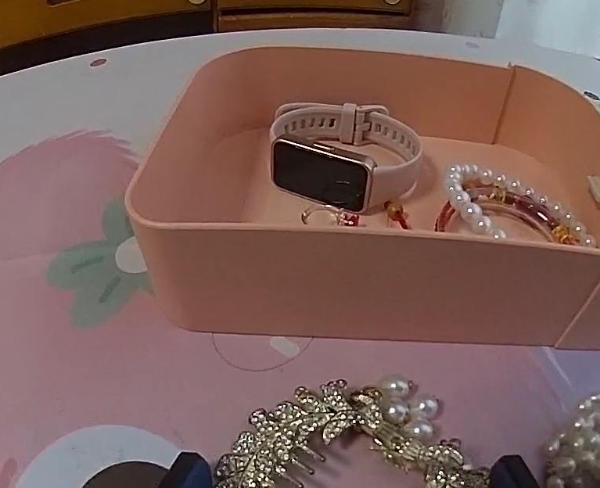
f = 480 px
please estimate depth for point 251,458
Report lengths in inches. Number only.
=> 4.8
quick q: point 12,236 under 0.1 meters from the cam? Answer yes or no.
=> No.
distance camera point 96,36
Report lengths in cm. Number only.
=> 75.1
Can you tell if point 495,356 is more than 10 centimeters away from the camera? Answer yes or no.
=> Yes.
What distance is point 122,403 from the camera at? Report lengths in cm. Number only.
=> 13.5
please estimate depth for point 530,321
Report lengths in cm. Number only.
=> 13.9
